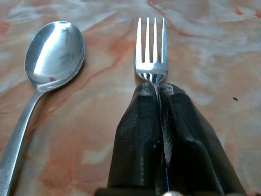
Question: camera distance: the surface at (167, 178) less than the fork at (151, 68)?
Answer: yes

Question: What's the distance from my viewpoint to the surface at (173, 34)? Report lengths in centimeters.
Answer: 15.3cm

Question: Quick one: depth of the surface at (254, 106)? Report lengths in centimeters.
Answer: 10.9cm

